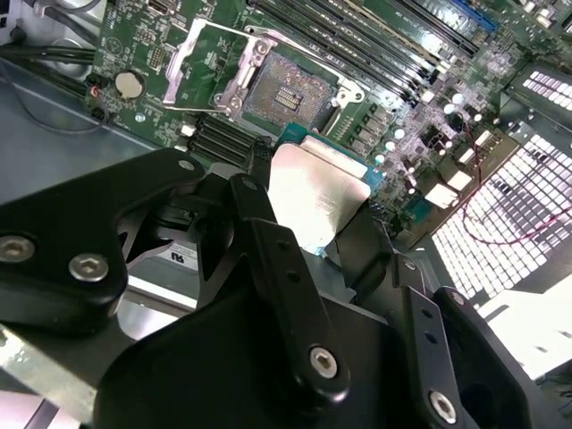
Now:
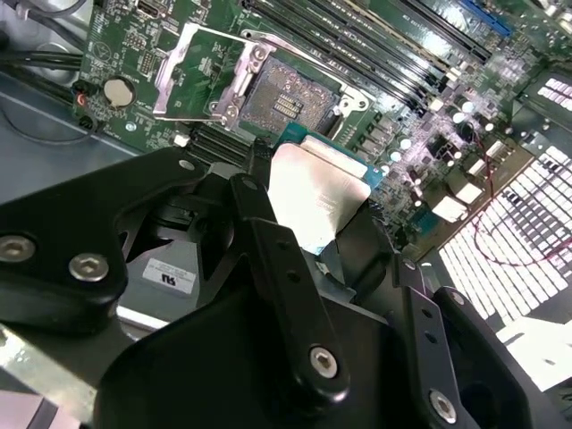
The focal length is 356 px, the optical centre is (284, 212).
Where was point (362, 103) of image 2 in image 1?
[358, 95]
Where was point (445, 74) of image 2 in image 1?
[436, 67]
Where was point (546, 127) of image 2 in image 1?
[531, 117]
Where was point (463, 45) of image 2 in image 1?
[452, 39]
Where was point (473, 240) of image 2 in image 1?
[463, 224]
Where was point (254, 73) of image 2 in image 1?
[256, 67]
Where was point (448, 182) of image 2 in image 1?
[440, 171]
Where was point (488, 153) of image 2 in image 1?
[477, 142]
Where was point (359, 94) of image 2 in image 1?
[355, 86]
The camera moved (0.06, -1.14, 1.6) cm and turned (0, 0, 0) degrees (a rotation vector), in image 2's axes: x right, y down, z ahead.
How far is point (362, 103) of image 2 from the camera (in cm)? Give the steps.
In image 1: (358, 95)
Lens distortion: small
Corrected for the turn = (358, 95) rotated by (0, 0, 0) degrees = (358, 95)
Disparity in y = 95 − 103 = -8 px, too small to triangulate
Depth ≈ 26.1 cm
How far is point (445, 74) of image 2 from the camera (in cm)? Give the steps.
In image 1: (436, 67)
Lens distortion: small
Corrected for the turn = (436, 67) rotated by (0, 0, 0) degrees = (436, 67)
Disparity in x = 436 − 445 = -9 px, too small to triangulate
Depth ≈ 23.9 cm
